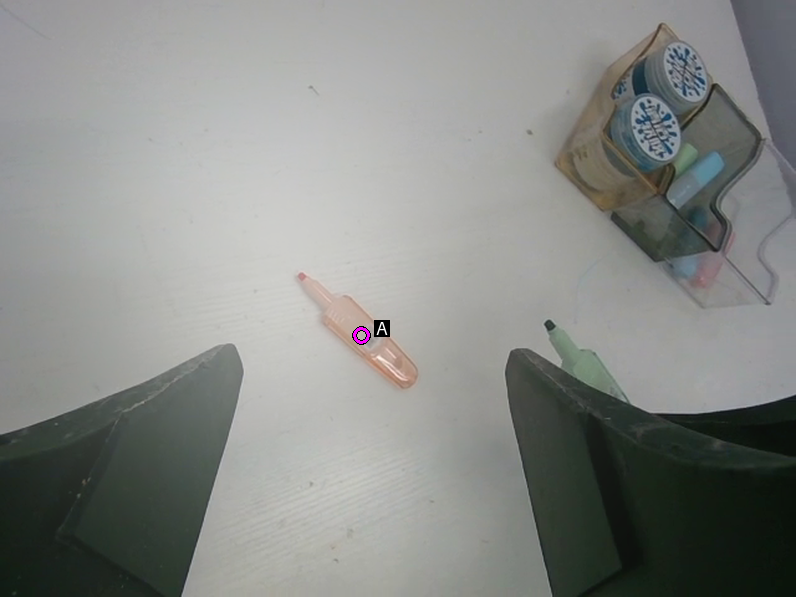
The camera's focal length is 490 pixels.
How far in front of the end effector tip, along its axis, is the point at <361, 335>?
122 mm ahead.
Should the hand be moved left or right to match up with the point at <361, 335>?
Left, judging by the image.
